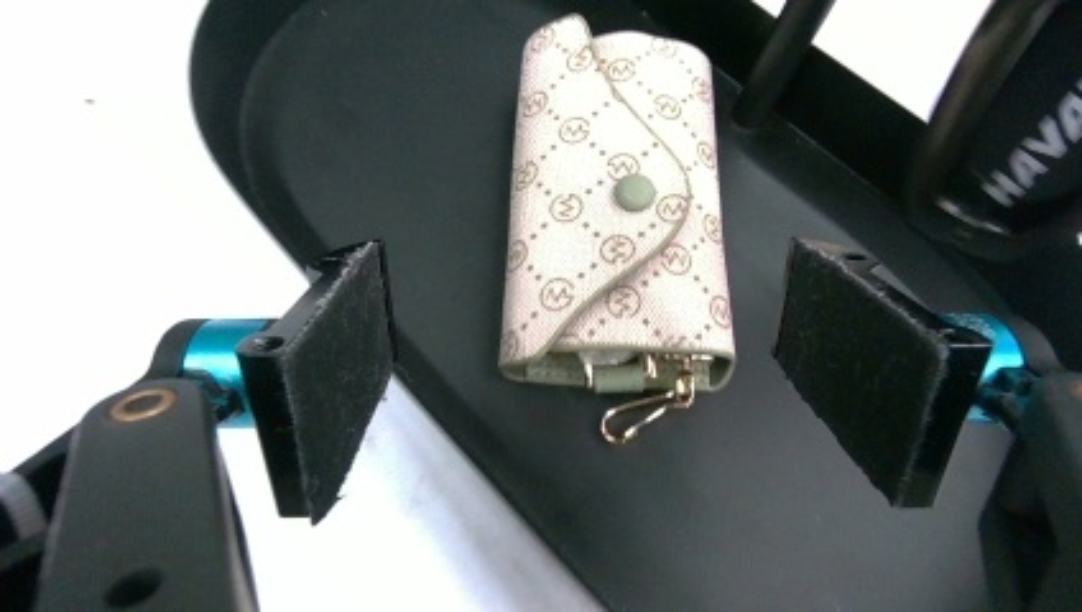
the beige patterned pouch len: 11.9 cm
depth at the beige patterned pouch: 13.6 cm
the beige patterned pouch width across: 5.5 cm
